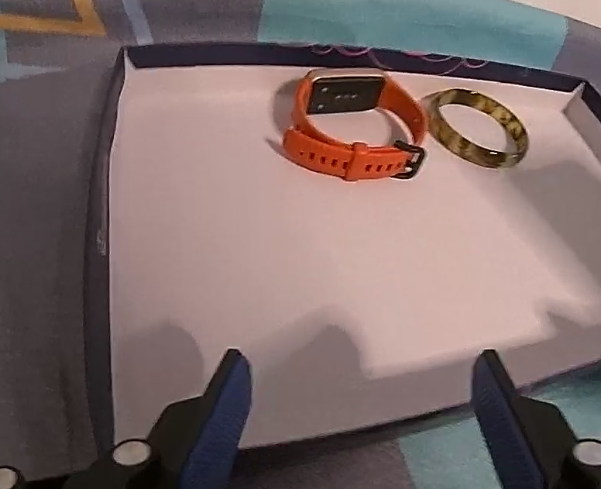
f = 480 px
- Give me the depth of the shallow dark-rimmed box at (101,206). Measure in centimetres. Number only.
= 15.5
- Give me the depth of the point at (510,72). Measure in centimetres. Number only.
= 26.3
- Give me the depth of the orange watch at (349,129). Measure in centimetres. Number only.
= 23.4
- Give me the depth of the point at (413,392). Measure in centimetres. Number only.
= 15.5
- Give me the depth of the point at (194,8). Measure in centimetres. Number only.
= 26.3
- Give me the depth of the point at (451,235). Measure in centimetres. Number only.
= 20.3
